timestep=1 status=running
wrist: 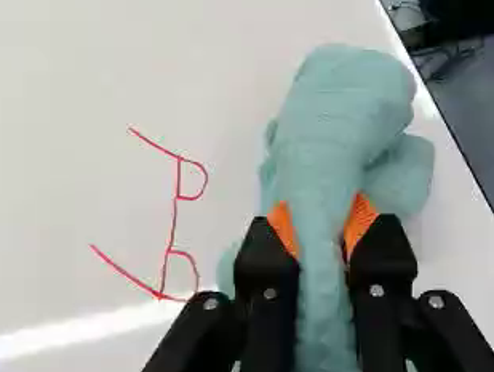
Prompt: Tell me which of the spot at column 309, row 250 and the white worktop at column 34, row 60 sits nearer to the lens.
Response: spot at column 309, row 250

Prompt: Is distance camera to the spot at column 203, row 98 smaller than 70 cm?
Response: Yes.

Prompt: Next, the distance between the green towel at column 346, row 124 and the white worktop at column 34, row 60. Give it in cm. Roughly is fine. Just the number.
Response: 34

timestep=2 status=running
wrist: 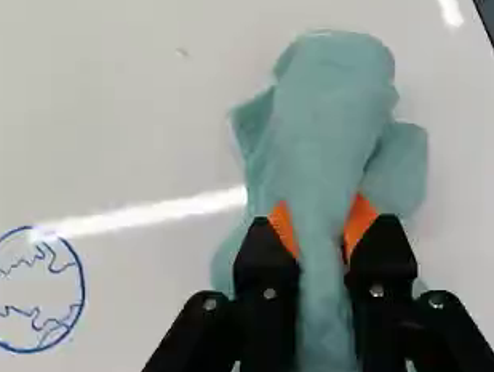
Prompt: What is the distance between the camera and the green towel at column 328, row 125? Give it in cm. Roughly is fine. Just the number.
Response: 18

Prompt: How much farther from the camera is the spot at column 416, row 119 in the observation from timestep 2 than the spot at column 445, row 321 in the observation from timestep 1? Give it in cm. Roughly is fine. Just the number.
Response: 16

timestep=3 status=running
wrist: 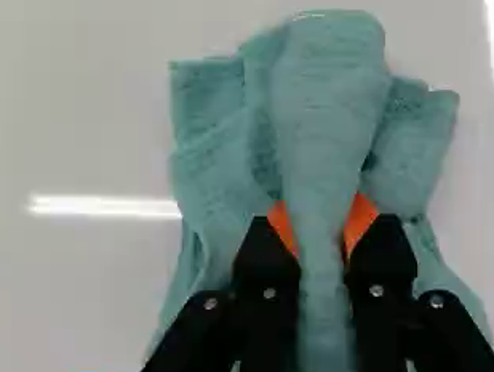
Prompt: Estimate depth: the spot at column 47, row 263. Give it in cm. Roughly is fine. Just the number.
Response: 24

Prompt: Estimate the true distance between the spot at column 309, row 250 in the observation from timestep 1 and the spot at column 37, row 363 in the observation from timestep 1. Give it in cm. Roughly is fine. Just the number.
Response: 21

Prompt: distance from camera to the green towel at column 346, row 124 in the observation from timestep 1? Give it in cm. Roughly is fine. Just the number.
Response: 18

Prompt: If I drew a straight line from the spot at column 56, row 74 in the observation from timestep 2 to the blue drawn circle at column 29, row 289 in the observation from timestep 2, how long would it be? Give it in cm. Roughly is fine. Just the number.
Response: 17

